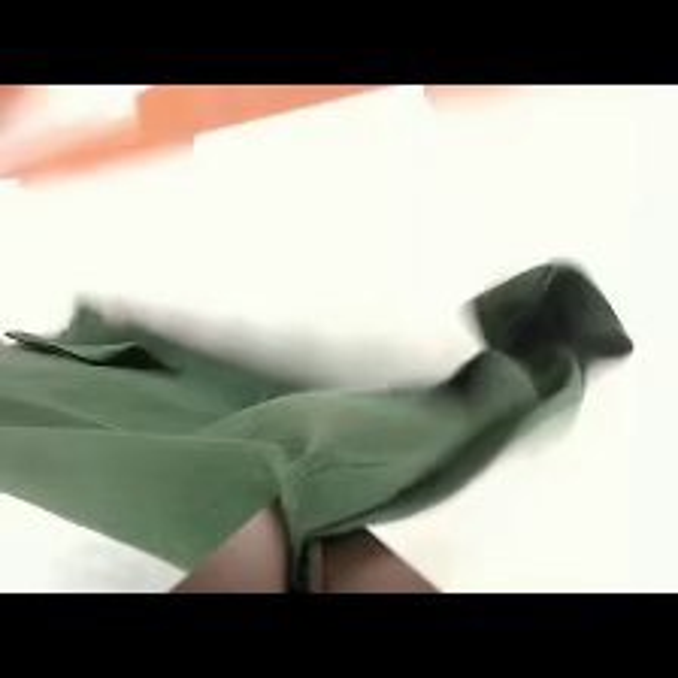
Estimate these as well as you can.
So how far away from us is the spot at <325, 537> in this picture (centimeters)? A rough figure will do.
16 centimeters
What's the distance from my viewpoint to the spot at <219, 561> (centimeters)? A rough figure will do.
14 centimeters
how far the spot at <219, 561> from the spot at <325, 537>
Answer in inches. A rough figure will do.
1 inch
